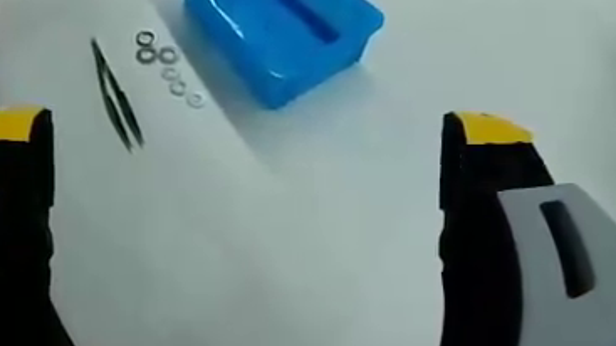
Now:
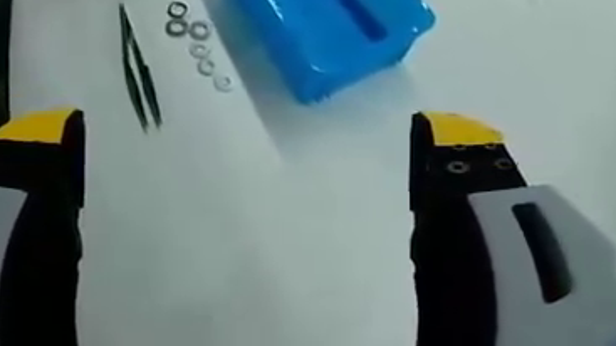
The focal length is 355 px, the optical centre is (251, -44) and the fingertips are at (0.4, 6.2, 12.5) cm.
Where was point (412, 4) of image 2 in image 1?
[362, 8]
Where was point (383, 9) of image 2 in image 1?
[336, 16]
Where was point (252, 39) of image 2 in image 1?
[216, 57]
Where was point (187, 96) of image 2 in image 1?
[163, 116]
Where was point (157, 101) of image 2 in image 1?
[137, 123]
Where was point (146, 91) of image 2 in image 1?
[126, 115]
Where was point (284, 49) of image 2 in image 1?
[246, 62]
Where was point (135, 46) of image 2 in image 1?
[110, 75]
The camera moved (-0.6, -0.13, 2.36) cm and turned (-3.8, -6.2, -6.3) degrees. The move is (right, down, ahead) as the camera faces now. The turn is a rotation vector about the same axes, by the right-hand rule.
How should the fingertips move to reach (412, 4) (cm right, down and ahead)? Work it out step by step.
Match in image 1: (362, 8)
Lens distortion: too large to triangulate
Depth by eye ≈ 26.7 cm
Right of the camera ≈ 13.1 cm
Down from the camera ≈ 3.9 cm
Offset = (right, down, depth) - fingertips = (13.1, 3.9, 26.7) - (0.4, 6.2, 12.5) = (12.7, -2.3, 14.2) cm
Between the fingers? no
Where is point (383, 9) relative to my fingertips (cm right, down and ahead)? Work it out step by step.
Match in image 1: (336, 16)
Lens distortion: too large to triangulate
Depth by eye ≈ 29.8 cm
Right of the camera ≈ 11.7 cm
Down from the camera ≈ 4.7 cm
Offset = (right, down, depth) - fingertips = (11.7, 4.7, 29.8) - (0.4, 6.2, 12.5) = (11.3, -1.5, 17.3) cm
Between the fingers? no
